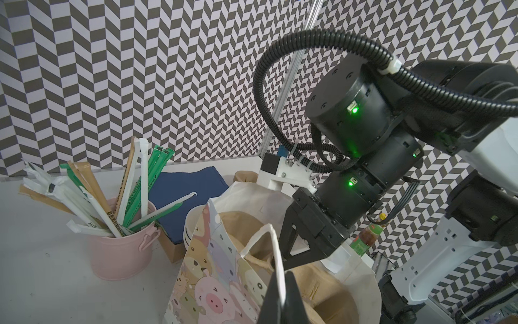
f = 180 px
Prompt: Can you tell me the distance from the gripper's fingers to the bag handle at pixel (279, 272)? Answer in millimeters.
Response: My estimate: 14 mm.

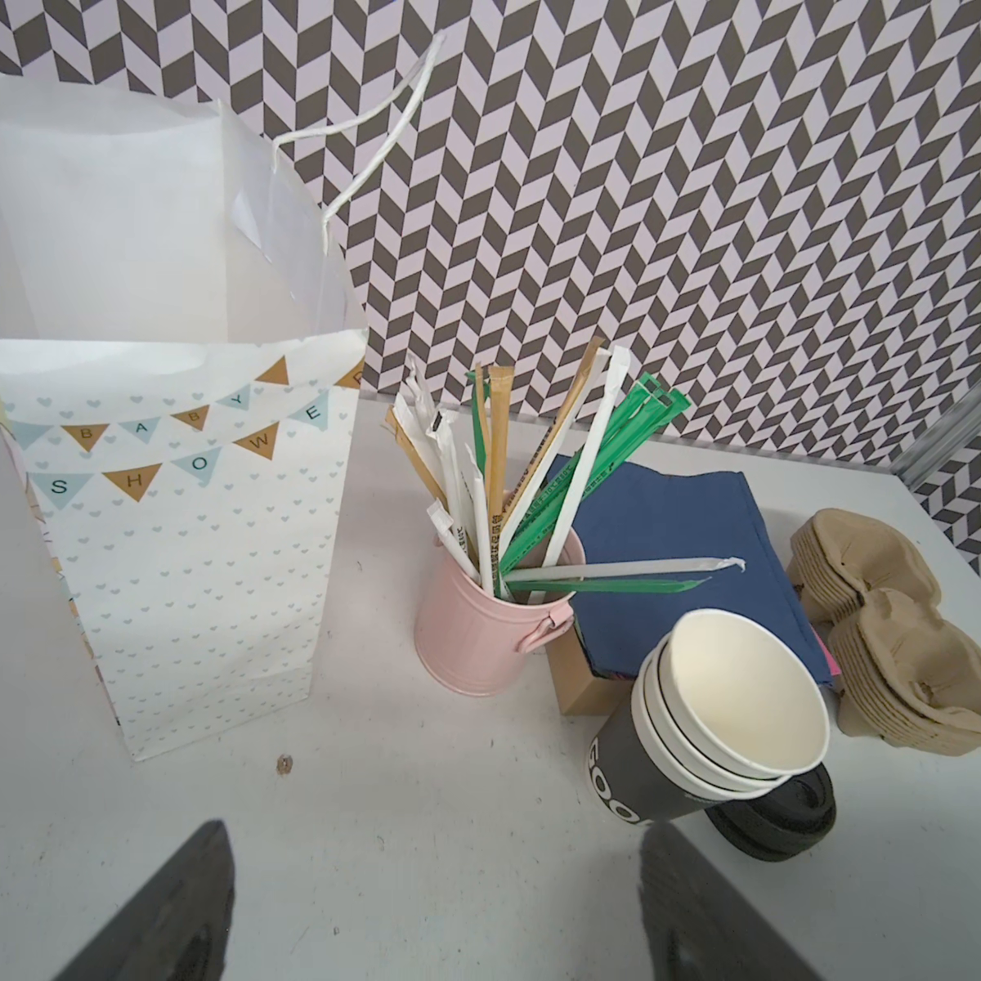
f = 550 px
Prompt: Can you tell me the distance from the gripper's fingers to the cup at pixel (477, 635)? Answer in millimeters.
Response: My estimate: 266 mm.

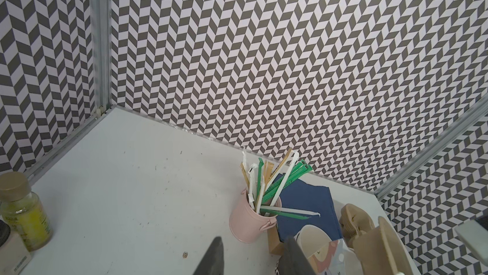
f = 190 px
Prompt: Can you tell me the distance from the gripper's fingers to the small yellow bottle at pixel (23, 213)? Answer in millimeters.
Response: My estimate: 364 mm.

